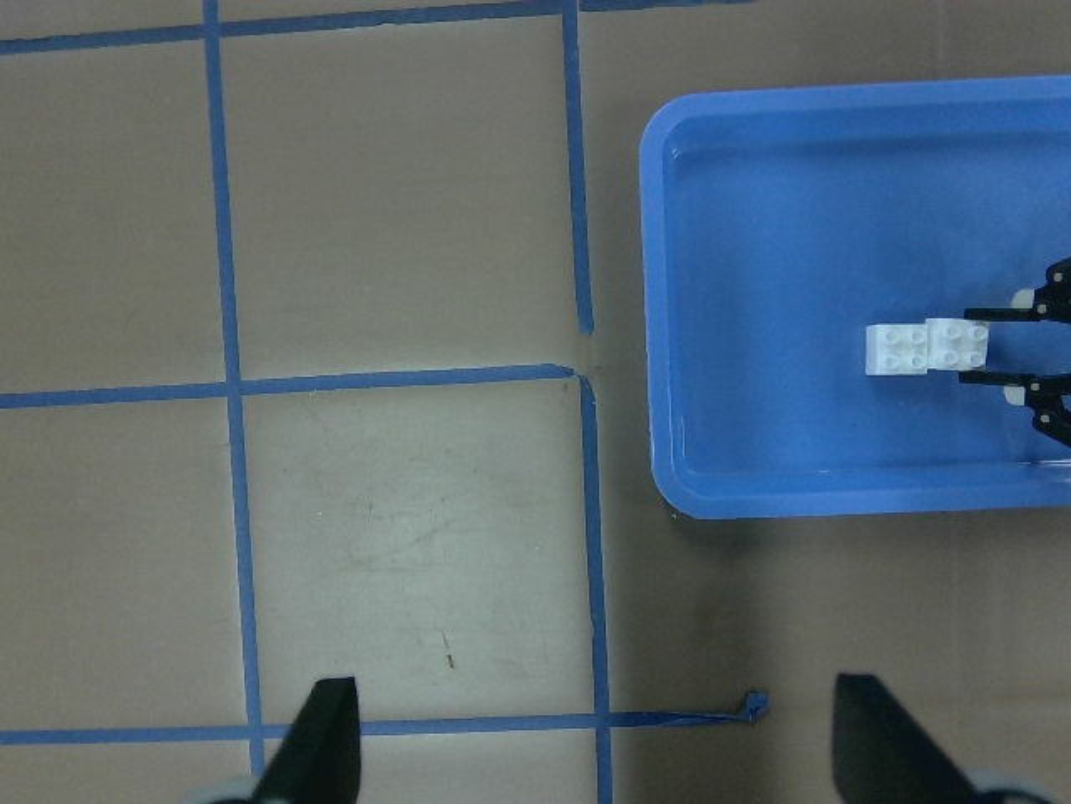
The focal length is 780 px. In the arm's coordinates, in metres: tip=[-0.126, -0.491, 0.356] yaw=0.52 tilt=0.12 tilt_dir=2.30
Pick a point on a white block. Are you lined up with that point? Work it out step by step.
White block: pixel (894, 344)
Where the gripper would land: (577, 491)
Error right in the image ≈ 0.203 m
Error up in the image ≈ 0.093 m
Image right, in the arm's axes = (cos(yaw), sin(yaw)) = (cos(0.52), sin(0.52)) = (0.868, 0.497)
Image up, in the arm's axes = (-sin(yaw), cos(yaw)) = (-0.497, 0.868)
Move = error right × image right + error up × image up = 0.203 × (0.868, 0.497) + 0.093 × (-0.497, 0.868) = (0.130, 0.182) m
Target = tip + move = (-0.126, -0.491) + (0.130, 0.182) = (0.004, -0.309) m
Distance to move = √(0.130² + 0.182²) = 0.224 m
Lined up (within 0.02 m)? 0.224 ≥ 0.02, so no
